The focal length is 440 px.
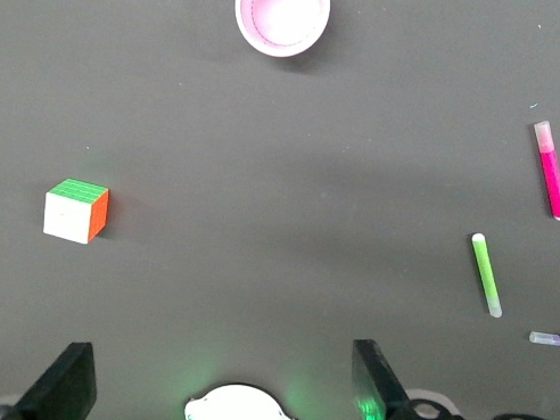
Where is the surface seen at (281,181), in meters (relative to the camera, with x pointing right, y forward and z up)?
(0.001, 0.583, 0.037)

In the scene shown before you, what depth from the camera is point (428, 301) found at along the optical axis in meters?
0.642

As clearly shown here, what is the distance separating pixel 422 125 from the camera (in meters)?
0.548

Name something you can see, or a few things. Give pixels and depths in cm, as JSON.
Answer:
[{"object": "pink cup", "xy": [282, 5], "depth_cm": 49.4}]

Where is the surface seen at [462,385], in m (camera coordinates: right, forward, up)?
(0.279, 0.694, -0.269)

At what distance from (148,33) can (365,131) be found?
291mm

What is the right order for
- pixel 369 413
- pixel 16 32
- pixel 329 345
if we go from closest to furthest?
pixel 369 413 < pixel 16 32 < pixel 329 345

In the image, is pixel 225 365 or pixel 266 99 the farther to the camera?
pixel 225 365

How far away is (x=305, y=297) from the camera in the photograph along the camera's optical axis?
0.649m

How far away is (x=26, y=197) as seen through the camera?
1.992ft

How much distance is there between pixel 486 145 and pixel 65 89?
53.5 centimetres

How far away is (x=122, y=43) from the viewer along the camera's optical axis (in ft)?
1.720

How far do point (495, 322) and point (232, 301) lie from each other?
380mm

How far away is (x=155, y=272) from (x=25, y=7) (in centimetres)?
38.6

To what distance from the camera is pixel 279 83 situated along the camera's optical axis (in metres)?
0.535

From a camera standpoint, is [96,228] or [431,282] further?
[431,282]

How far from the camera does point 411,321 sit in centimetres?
65.6

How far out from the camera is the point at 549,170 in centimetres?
55.5
